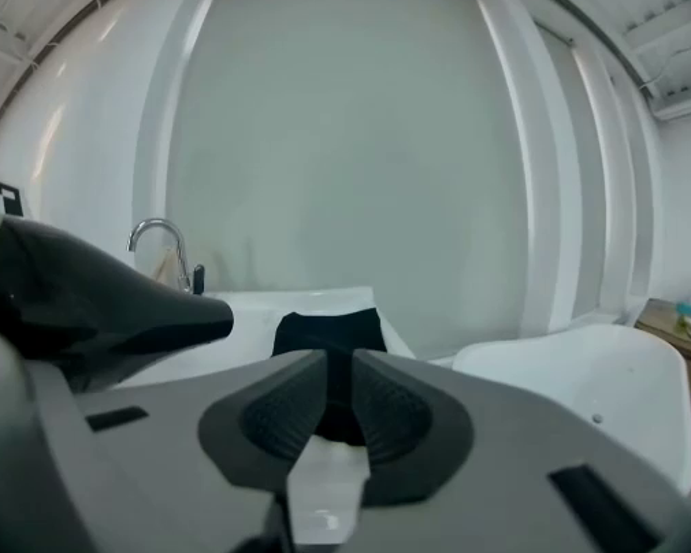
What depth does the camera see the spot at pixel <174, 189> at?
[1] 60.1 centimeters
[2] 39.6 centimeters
[1]
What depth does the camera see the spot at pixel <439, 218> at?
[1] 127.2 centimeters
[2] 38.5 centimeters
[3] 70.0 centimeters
[3]
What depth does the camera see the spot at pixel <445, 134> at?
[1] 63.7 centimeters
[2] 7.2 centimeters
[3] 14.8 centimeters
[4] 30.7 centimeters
[1]
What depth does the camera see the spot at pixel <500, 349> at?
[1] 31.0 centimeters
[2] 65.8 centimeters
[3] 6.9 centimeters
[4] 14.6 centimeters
[2]
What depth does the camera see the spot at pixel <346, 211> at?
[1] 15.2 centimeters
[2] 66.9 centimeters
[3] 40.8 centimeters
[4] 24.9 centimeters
[2]
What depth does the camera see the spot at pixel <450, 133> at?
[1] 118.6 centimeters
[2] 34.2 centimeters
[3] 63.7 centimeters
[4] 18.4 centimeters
[3]
